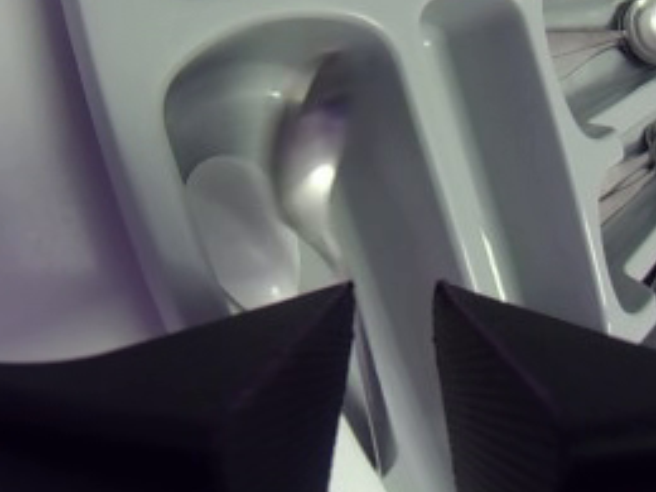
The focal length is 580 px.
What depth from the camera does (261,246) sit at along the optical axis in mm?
133

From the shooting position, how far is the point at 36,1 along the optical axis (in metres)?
0.12

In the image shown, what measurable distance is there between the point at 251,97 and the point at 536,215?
0.10 meters

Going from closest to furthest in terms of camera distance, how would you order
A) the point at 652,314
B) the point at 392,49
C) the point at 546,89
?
the point at 392,49 → the point at 546,89 → the point at 652,314

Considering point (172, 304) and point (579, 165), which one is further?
point (579, 165)

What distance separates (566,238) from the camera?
0.17m

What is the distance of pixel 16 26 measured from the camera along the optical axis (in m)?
0.12

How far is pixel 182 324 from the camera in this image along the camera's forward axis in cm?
10.7

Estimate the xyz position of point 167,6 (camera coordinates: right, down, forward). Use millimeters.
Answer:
(-33, -45, 102)

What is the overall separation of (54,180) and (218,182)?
0.04 meters

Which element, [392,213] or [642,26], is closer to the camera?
[392,213]

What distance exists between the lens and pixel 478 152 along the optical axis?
0.577 feet

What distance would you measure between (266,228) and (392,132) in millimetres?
38

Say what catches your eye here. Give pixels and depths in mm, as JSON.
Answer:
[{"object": "white spoon", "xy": [230, 213], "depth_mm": 129}]

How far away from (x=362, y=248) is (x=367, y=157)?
0.03 m

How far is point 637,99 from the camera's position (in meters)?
0.24

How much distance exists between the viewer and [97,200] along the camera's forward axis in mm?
129

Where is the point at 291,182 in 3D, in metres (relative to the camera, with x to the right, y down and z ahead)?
(-0.009, -0.015, 0.140)
